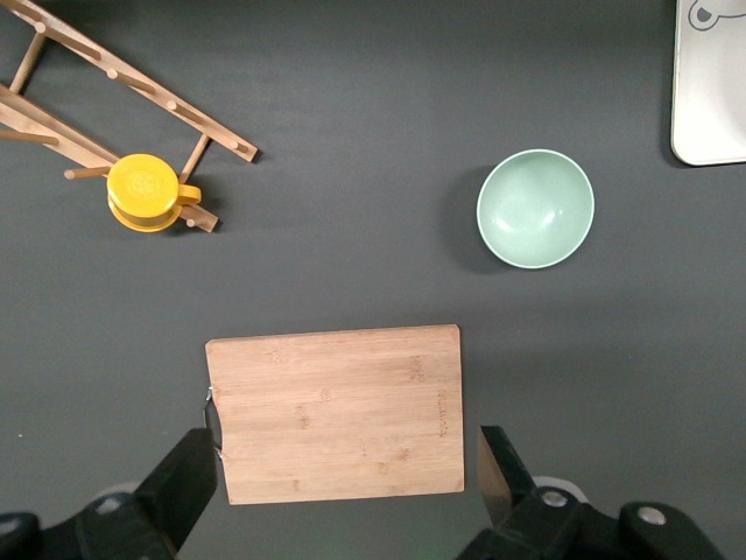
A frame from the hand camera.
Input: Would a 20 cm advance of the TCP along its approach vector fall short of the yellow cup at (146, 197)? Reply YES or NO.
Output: YES
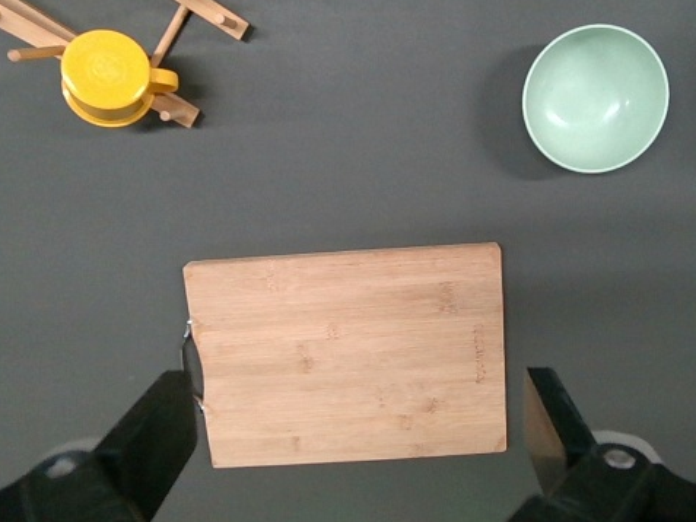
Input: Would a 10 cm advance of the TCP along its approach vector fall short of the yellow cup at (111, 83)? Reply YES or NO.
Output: YES
